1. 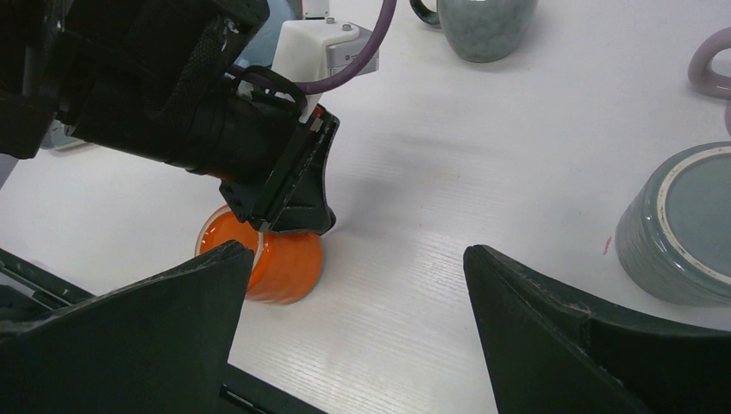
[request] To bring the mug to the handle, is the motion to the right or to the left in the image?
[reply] Right.
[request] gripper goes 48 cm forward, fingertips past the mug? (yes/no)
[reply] Yes.
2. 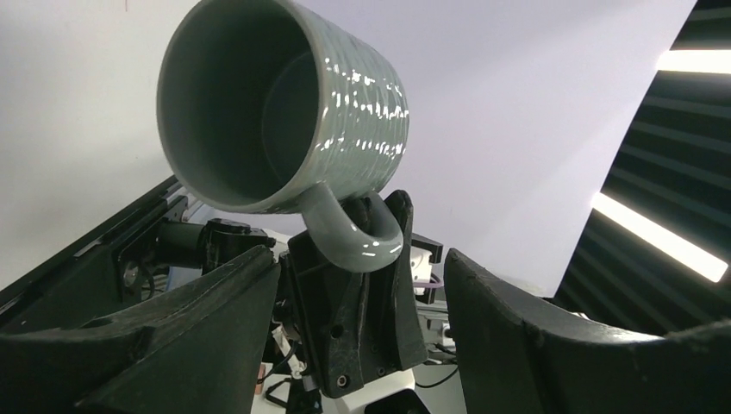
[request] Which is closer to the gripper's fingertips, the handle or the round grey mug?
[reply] The handle.
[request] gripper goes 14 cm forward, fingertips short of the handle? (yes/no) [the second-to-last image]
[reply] Yes.
